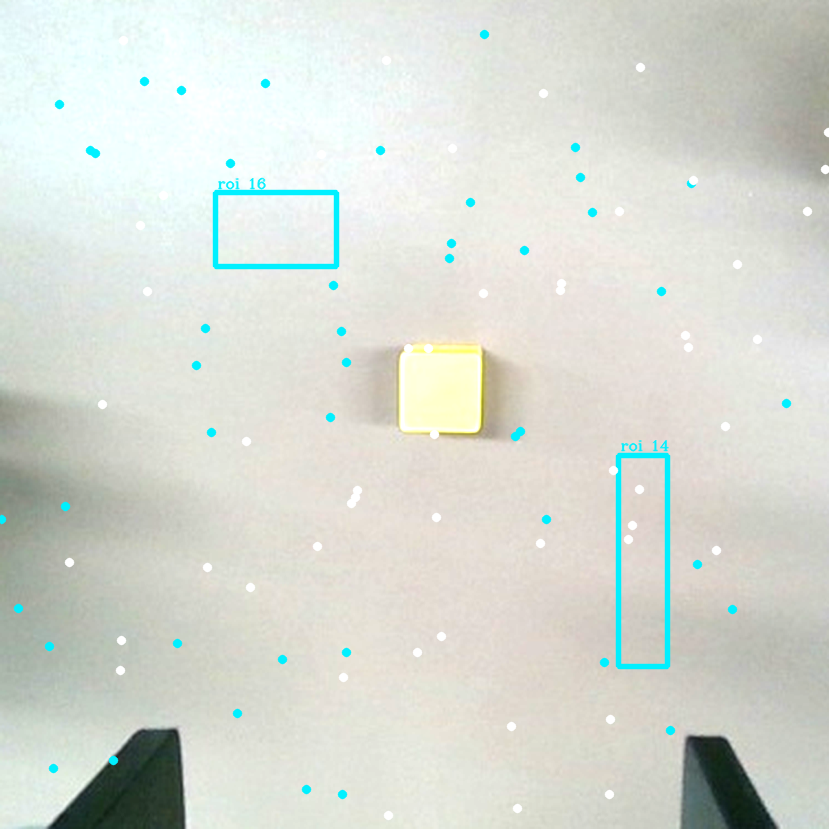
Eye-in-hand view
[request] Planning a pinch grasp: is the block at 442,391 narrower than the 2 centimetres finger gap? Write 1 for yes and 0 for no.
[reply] 0
